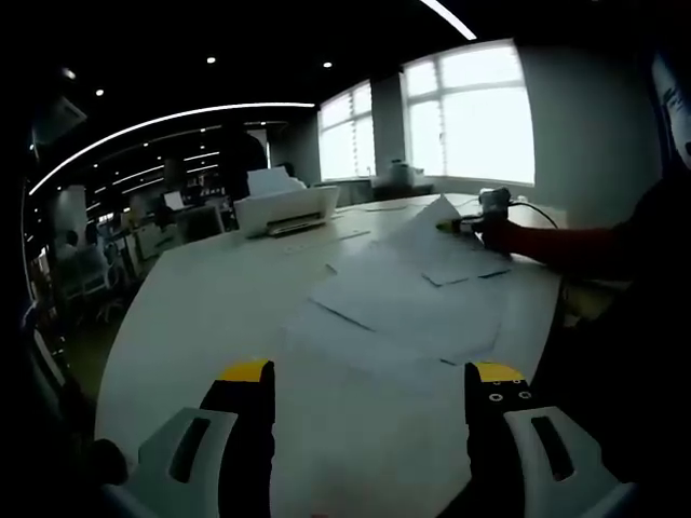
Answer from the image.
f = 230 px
Checking: how far is the spot at pixel column 249, row 370 from my camera right now?
Approximately 3.6 inches
Tell me how far into the scene the white table at column 216, row 312 sits, measured from the camera.
Approximately 12.1 inches
When you look at this picture and think about how far things are from the camera, which would you say is nearer, the white printer at column 286, row 208 or the spot at pixel column 343, row 142?
The white printer at column 286, row 208
